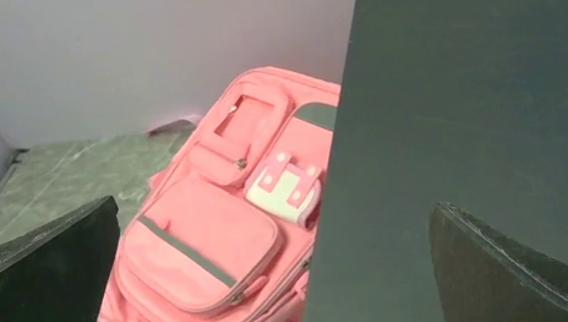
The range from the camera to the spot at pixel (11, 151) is 112 centimeters.
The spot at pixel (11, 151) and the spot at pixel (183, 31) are 55 centimeters apart.
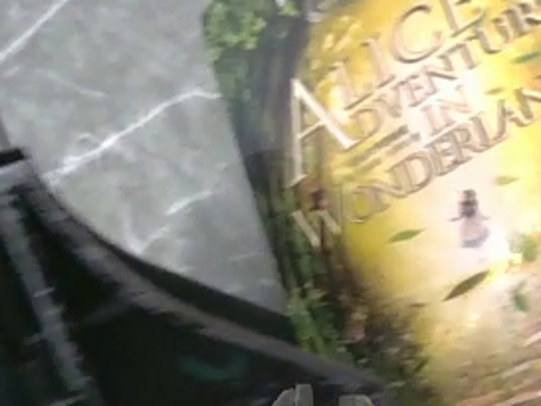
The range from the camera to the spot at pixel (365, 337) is 28 centimeters.
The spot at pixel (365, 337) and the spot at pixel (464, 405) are 4 centimeters apart.
